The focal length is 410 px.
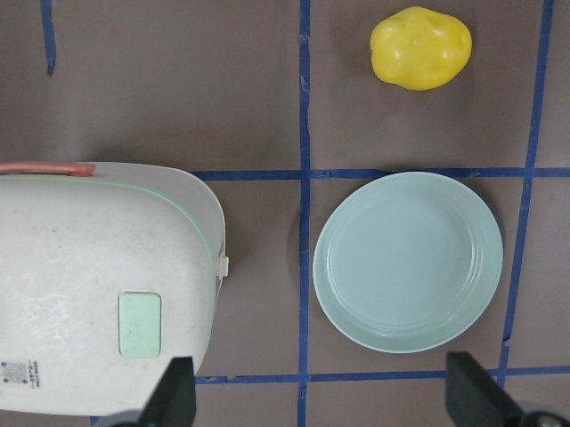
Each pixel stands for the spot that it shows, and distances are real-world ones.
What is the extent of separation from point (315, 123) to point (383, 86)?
0.076 m

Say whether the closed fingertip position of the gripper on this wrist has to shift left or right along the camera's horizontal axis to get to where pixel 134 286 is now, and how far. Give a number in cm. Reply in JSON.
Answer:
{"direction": "left", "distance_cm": 10.7}

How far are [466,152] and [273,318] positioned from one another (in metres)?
0.274

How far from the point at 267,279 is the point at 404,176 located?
0.597ft

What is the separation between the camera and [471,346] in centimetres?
48.2

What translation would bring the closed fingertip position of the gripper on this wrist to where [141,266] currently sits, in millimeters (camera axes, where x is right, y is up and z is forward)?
(-102, 26, 93)

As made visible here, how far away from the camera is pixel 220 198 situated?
430 mm

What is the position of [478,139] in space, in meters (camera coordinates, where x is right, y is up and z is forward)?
(0.196, 0.075, 0.428)

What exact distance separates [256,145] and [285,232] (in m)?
0.097

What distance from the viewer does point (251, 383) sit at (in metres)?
0.480

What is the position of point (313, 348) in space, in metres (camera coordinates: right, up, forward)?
(0.027, -0.158, 0.472)

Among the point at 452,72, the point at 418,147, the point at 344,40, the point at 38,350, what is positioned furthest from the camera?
the point at 418,147

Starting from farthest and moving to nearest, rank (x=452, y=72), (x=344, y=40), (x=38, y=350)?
(x=344, y=40), (x=452, y=72), (x=38, y=350)

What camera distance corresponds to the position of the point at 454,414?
0.461ft

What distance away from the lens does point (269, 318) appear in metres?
0.462

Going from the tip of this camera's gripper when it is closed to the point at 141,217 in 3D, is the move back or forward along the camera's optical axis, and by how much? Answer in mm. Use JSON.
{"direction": "forward", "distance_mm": 91}

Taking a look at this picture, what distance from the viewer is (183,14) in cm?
39.0

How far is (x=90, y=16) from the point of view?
1.270ft

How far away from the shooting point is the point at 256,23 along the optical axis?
39.4cm

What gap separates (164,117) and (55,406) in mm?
264

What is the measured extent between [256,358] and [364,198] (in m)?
0.221

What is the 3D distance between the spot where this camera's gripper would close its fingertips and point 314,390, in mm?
359

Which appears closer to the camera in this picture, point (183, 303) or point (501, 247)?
point (183, 303)

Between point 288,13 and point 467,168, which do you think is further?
point 467,168

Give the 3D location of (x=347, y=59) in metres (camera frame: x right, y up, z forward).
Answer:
(0.056, 0.149, 0.404)

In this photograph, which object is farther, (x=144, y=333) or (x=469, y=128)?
(x=469, y=128)

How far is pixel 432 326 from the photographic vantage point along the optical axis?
0.461 metres
